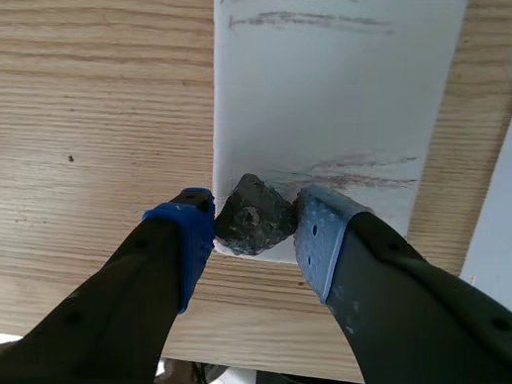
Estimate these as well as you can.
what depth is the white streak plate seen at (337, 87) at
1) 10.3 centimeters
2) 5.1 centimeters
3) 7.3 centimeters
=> 1
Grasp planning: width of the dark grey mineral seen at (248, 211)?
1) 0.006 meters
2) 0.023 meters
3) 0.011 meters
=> 2
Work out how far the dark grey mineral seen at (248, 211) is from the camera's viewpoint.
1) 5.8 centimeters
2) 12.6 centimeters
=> 2
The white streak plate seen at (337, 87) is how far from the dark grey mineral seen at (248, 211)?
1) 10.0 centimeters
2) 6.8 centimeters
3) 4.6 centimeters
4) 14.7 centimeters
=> 3
